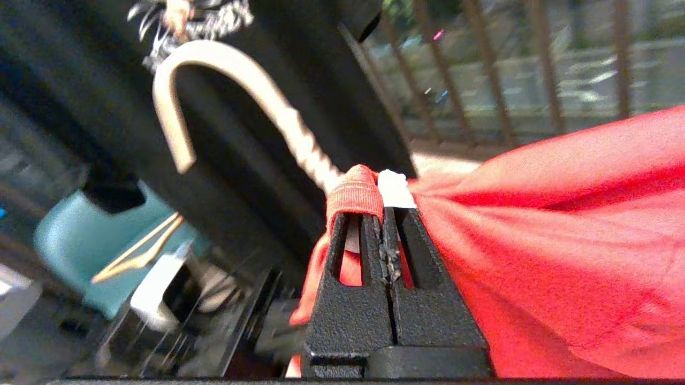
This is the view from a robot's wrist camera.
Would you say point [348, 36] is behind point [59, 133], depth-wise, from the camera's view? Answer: yes
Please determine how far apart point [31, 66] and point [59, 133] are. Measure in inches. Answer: 3.0 inches
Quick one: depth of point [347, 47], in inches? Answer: 20.9 inches
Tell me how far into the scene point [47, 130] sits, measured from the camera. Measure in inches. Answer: 15.9 inches
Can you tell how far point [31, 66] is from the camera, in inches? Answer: 15.1 inches
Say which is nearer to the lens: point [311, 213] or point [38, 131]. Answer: point [38, 131]
